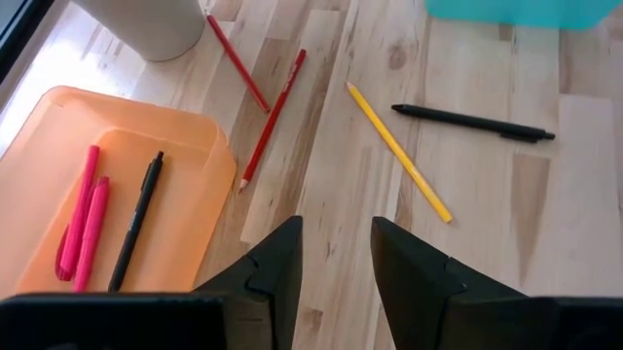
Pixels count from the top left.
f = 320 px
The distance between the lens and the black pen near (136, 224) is 30.0 centimetres.
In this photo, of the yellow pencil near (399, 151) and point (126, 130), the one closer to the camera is the yellow pencil near (399, 151).
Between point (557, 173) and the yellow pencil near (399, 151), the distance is 13.7 centimetres.
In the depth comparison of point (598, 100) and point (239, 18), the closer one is point (598, 100).
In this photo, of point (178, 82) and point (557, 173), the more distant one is point (178, 82).
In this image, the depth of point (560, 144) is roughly 28.2 centimetres.
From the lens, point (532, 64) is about 31.1 centimetres away.
